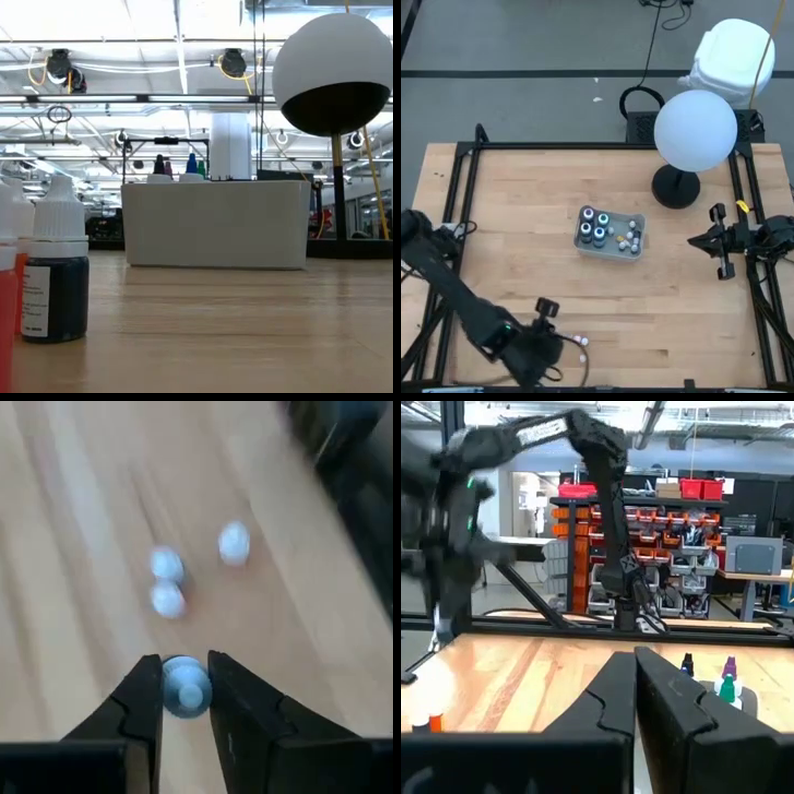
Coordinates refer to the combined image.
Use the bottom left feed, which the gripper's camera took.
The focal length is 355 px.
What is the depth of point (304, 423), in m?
0.212
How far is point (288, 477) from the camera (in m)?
0.232
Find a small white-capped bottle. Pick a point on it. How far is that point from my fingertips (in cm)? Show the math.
Where the fingertips would meet: pixel (180, 663), depth ≈ 11.0 cm
Small white-capped bottle: pixel (185, 686), depth ≈ 9.3 cm
Ahead = object depth - fingertip depth = 9.3 - 11.0 = -1.7 cm
Right of the fingertips ≈ 0.0 cm
Down from the fingertips ≈ 0.3 cm
Distance = √(ahead² + right² + down²) = √((-1.7)² + 0.0² + 0.3²) = 1.7 cm
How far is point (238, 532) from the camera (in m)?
0.188
